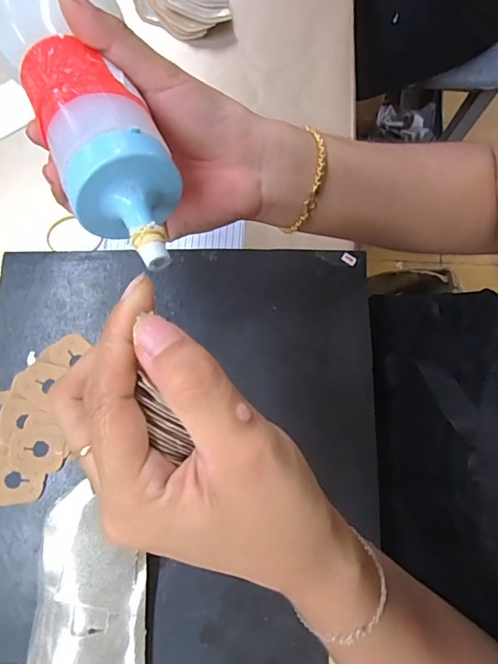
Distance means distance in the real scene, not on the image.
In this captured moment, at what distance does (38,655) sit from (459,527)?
307 millimetres

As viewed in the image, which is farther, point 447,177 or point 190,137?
point 447,177

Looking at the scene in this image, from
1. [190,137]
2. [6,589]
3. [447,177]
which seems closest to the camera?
[190,137]

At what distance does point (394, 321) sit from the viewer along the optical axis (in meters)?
0.440

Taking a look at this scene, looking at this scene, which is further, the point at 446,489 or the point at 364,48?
the point at 364,48

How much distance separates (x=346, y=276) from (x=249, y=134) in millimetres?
188

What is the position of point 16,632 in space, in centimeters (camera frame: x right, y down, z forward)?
(-16.1, 20.6, 34.5)

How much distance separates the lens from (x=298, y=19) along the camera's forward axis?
0.471m

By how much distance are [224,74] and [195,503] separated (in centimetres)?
42.8

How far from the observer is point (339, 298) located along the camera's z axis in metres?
0.398

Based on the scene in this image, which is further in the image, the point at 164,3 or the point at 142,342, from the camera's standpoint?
the point at 164,3

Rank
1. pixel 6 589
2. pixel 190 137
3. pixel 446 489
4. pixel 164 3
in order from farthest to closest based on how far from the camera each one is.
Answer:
pixel 164 3 > pixel 446 489 > pixel 6 589 > pixel 190 137

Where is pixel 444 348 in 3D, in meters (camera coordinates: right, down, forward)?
(0.161, 0.011, 0.399)

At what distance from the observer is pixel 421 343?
0.408 m

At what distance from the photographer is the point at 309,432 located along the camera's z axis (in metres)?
0.376

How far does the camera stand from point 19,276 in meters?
0.389

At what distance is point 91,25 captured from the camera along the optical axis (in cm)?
20.3

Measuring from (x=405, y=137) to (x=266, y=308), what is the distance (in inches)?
30.65

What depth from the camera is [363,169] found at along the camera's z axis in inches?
10.93

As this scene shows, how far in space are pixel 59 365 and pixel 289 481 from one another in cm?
26.9

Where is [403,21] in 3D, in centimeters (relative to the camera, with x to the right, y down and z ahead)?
(19.8, -40.2, 59.2)

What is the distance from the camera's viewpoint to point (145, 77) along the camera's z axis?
218 mm
